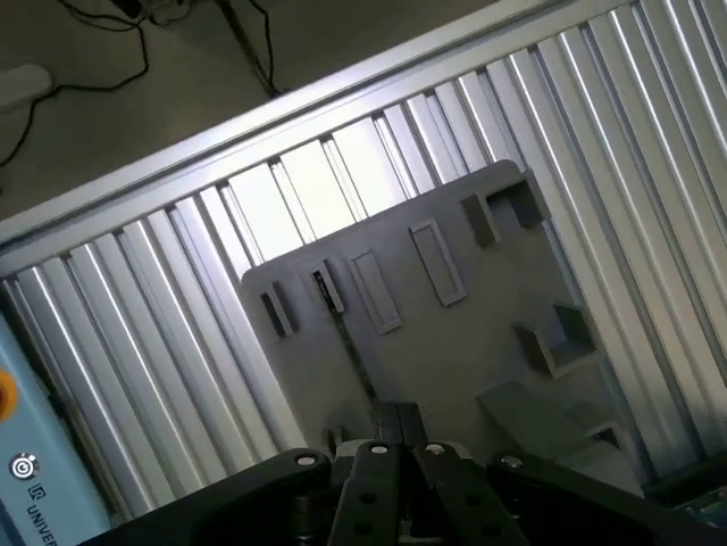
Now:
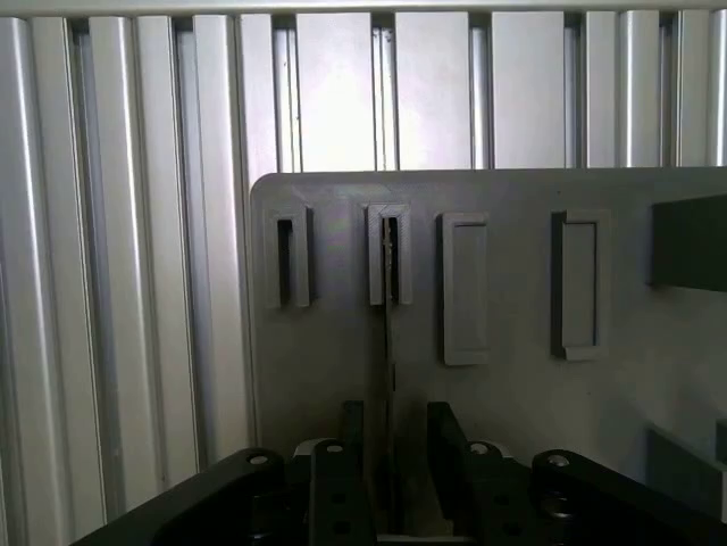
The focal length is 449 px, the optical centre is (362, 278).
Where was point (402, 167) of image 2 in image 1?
[317, 237]
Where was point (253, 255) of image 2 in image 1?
[256, 317]
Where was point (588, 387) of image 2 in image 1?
[468, 315]
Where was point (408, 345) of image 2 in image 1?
[357, 331]
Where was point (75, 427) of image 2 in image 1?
[197, 448]
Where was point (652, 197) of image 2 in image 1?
[458, 197]
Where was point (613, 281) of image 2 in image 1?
[457, 252]
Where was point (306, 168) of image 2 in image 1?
[265, 259]
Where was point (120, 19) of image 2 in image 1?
[138, 222]
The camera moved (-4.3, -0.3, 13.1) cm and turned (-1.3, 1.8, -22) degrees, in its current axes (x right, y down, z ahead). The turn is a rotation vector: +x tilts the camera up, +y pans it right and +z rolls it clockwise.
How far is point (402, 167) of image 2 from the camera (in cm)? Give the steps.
Same point in image 1: (317, 237)
Lens distortion: small
Without the rotation = (317, 237) rotated by (1.3, -1.8, 22) degrees = (324, 210)
Disparity in x = 324 − 402 = -78 px
Pixels from centre = 324 − 362 = -38 px
Depth = (focal length × move right − pixels from centre × move ahead) / disparity = (449 × (-4.3) − (-38) × 13.1) / (-78) = (-1930.7 − (-497.8)) / (-78) = -1432.9 / (-78) = 18.4 cm
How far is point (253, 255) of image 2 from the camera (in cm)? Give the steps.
Same point in image 1: (256, 317)
Lens distortion: small
Without the rotation = (256, 317) rotated by (1.3, -1.8, 22) degrees = (236, 262)
Disparity in x = 236 − 253 = -17 px
Pixels from centre = 236 − 362 = -126 px
Depth = (focal length × move right − pixels from centre × move ahead) / disparity = (449 × (-4.3) − (-126) × 13.1) / (-17) = (-1930.7 − (-1650.6)) / (-17) = -280.1 / (-17) = 16.5 cm
